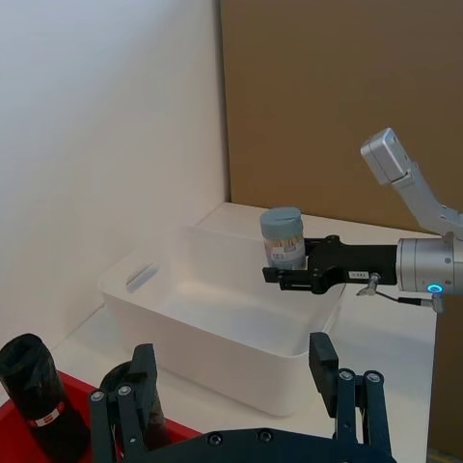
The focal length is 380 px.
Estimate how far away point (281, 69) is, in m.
0.755
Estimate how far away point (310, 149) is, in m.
0.799
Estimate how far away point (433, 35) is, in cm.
61.6
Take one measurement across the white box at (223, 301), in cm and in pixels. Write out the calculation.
Real span ≈ 21.5 cm
Opposite edges: (190, 378), (251, 239)
Span in the image = sqrt((251 - 190)^2 + (378 - 239)^2) = 152 px
